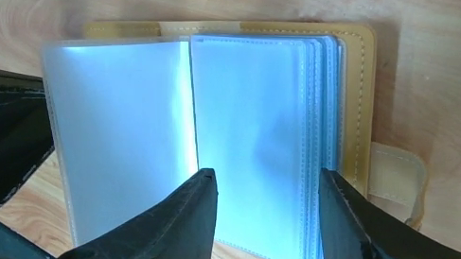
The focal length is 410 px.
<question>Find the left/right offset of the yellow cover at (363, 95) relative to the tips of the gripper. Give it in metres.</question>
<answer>I'd say 0.04 m right.</answer>
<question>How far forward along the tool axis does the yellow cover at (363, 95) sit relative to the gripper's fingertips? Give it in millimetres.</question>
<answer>The yellow cover at (363, 95): 23 mm.</answer>
